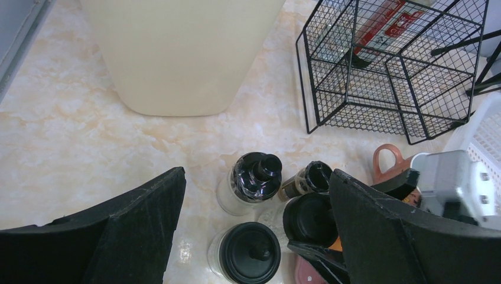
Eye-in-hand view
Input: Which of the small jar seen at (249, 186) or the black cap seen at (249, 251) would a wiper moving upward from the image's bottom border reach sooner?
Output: the black cap
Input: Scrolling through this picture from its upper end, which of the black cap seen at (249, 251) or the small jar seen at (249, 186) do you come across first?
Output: the small jar
